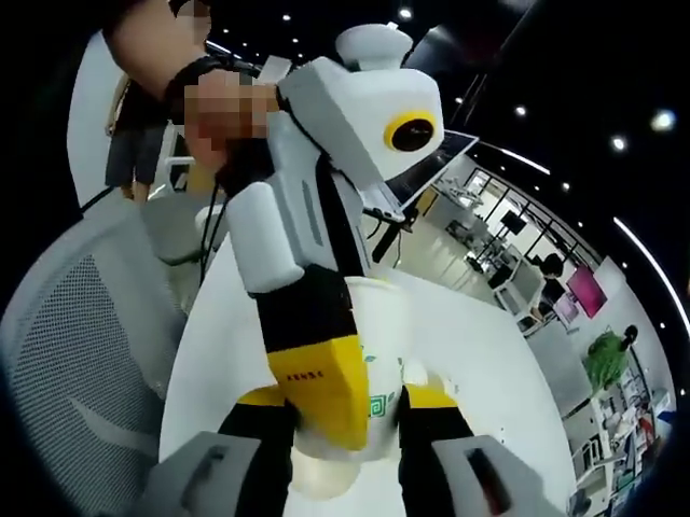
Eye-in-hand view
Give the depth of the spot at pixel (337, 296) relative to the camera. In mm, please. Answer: It's 75 millimeters away.
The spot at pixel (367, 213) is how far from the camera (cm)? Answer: 42.6 centimeters, roughly.
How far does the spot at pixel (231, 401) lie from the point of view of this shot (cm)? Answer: It's roughly 20.8 centimeters from the lens.
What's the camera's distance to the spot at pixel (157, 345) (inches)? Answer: It's about 8.4 inches away.
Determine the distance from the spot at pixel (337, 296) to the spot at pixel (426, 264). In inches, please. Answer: Straight line: 116.8 inches.
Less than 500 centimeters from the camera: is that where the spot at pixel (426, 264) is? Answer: Yes
